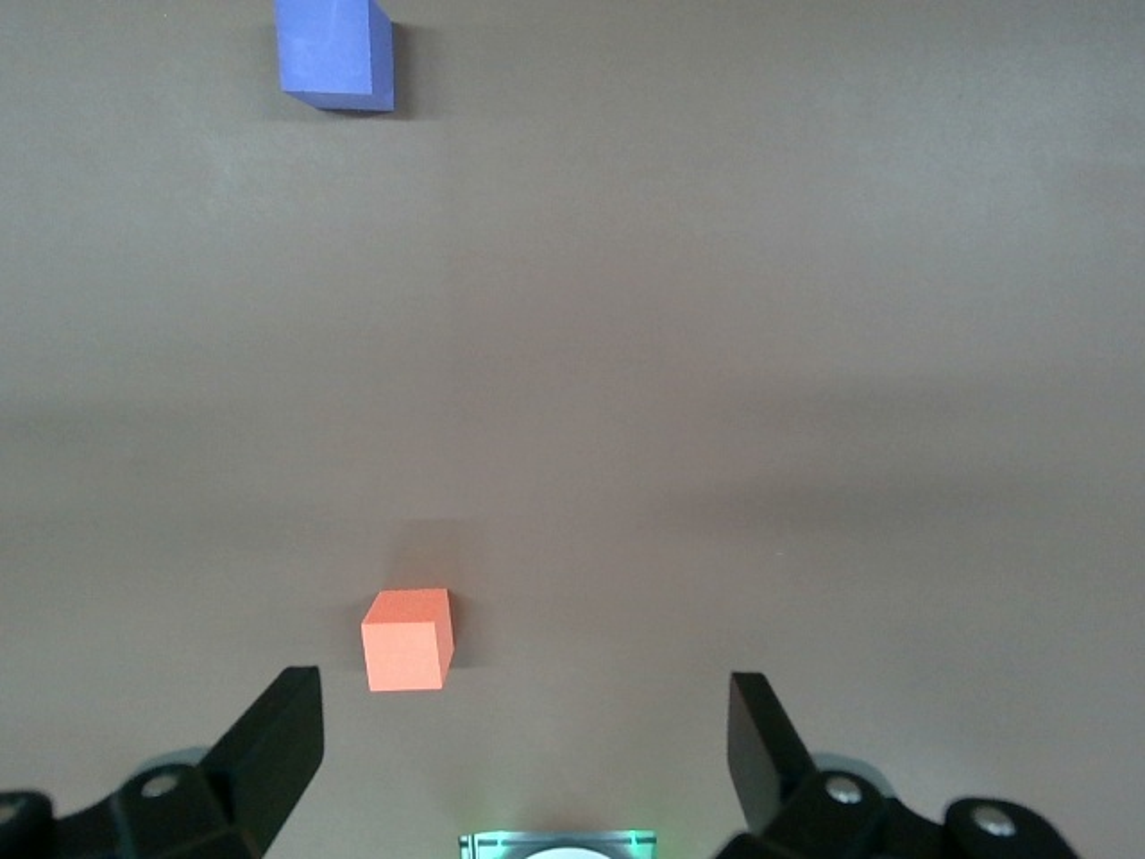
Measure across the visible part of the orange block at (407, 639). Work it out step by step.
Physical span ≈ 8.1 cm
Endpoints: (405, 591), (410, 690)
Span in the image = √((410 − 405)² + (690 − 591)²) = 99 px
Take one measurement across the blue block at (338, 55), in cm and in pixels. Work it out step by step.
Physical span ≈ 7.4 cm
Endpoints: (279, 55), (392, 55)
Span in the image = 392 − 279 = 113 px
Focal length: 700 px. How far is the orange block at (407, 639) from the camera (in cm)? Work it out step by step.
Depth = focal length × physical span ÷ span in the image = 700 × 8.1 ÷ 99 = 57.3 cm
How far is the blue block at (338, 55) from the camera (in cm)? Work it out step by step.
Depth = focal length × physical span ÷ span in the image = 700 × 7.4 ÷ 113 = 45.8 cm
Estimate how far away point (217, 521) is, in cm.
59.3
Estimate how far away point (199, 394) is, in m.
0.563
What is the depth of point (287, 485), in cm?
58.5
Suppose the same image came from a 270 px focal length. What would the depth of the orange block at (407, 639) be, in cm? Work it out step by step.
Depth = focal length × physical span ÷ span in the image = 270 × 8.1 ÷ 99 = 22.1 cm
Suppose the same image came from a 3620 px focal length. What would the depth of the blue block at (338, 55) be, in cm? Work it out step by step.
Depth = focal length × physical span ÷ span in the image = 3620 × 7.4 ÷ 113 = 237.1 cm
